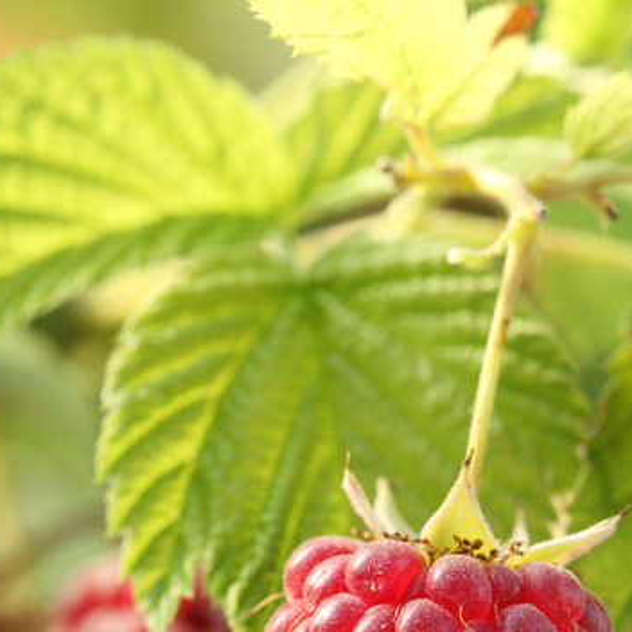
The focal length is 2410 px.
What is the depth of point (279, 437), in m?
0.15
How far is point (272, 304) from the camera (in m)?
0.16
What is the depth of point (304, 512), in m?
0.15
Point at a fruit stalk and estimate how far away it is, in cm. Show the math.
Pixel: (500, 333)
Opposite edges: (467, 483), (525, 189)
Size in the image = sqrt((525 - 467)^2 + (483 - 189)^2) = 300 px
Physical size: about 1.8 cm
Distance from the camera = focal length * physical size / size in the image = 2410 * 1.8 / 300 = 14.5 cm
